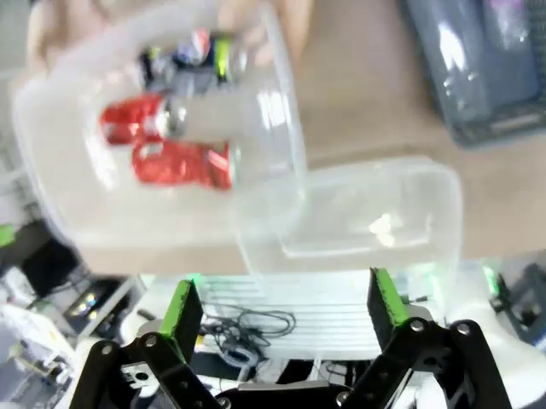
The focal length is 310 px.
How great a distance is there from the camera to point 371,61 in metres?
0.386

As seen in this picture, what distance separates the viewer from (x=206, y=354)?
3.500 feet

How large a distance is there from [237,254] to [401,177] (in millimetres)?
346

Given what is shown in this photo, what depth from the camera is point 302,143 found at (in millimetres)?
472

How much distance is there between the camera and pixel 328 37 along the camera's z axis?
15.08 inches

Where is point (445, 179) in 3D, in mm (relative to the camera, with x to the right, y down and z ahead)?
(227, -42, 364)

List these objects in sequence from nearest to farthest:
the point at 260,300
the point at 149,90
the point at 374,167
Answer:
1. the point at 149,90
2. the point at 374,167
3. the point at 260,300

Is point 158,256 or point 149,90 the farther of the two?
point 158,256

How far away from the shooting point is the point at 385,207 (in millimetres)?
490

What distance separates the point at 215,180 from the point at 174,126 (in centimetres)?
7.3

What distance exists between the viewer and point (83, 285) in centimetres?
222.2

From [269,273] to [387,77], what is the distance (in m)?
0.424

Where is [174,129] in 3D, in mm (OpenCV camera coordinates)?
(-103, -85, 303)

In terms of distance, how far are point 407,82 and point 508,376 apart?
496 millimetres

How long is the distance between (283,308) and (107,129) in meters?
0.702

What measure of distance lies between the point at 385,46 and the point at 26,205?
2780 mm

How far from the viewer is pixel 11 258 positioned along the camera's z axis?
4.559 ft

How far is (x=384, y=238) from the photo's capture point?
0.518 metres

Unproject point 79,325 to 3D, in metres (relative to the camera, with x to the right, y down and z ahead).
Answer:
(-1.442, 0.848, 1.879)

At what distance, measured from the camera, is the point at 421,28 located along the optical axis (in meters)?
0.342

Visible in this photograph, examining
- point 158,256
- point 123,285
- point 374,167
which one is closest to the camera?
point 374,167

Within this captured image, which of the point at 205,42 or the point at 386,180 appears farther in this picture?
the point at 386,180

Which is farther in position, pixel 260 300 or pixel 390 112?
pixel 260 300
